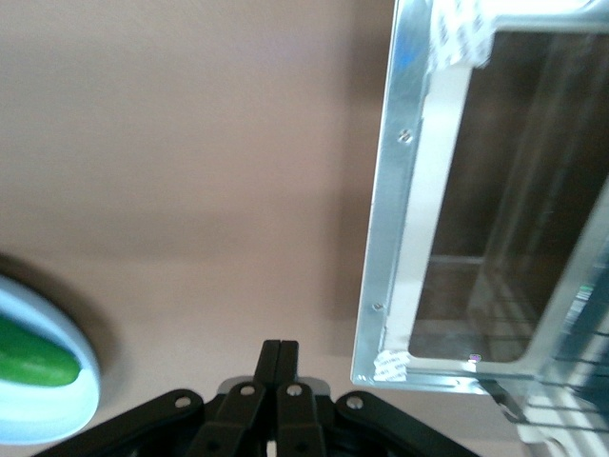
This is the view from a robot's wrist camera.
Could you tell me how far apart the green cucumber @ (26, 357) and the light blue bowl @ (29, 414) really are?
119 mm
